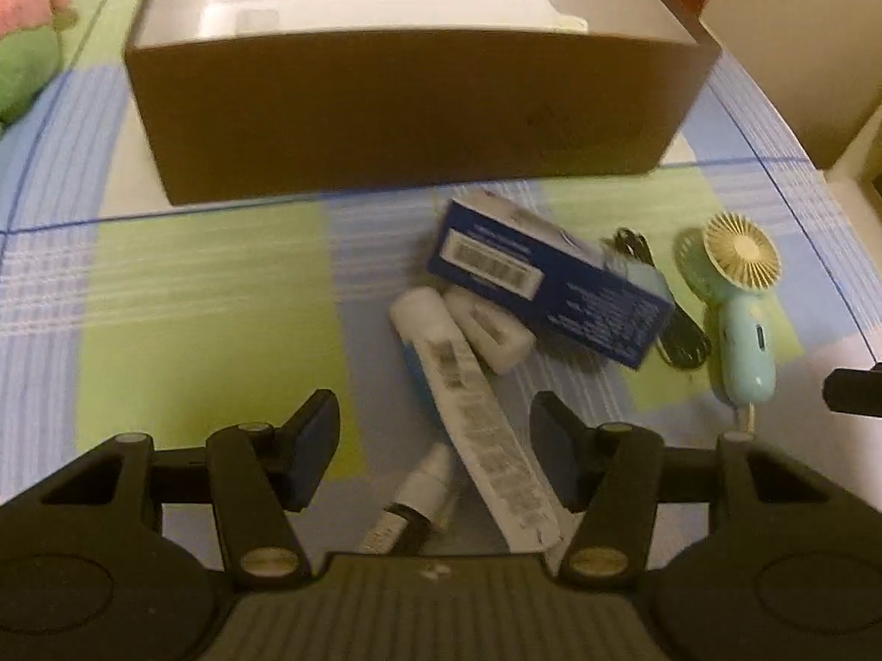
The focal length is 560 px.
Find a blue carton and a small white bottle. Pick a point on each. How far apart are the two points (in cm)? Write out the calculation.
Blue carton: at (610, 302), depth ≈ 25.8 cm
Small white bottle: at (494, 329), depth ≈ 28.1 cm
Offset across the image ≈ 5.6 cm
Depth offset = 28.1 − 25.8 = 2.3 cm
Straight-line distance = √(offset across the image² + depth offset²) = √(5.6² + 2.3²) = 6.1 cm
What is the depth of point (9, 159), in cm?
32.7
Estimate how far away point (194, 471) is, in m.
0.087
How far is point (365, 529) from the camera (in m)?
0.238
